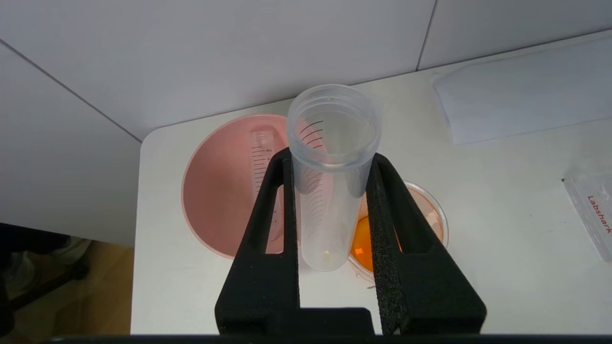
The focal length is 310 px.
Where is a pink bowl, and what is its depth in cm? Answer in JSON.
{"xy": [217, 184], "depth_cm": 34.8}
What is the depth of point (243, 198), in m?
0.364
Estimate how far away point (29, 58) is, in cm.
29.4
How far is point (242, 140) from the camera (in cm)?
34.5
